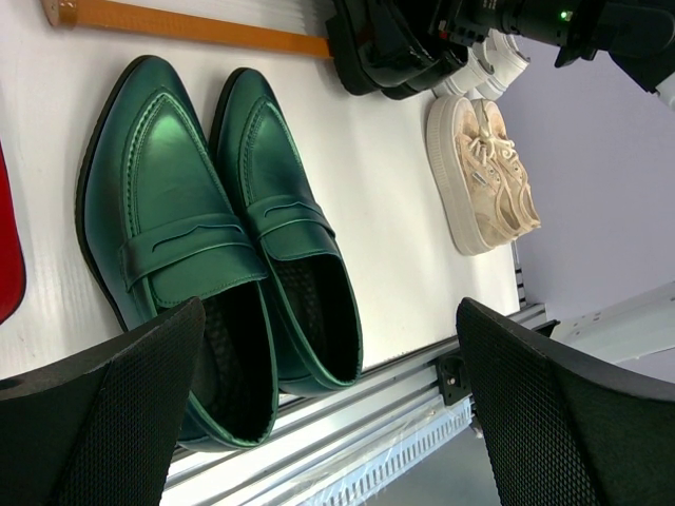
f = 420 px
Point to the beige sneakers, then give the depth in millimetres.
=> (485, 179), 599 millimetres
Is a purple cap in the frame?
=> No.
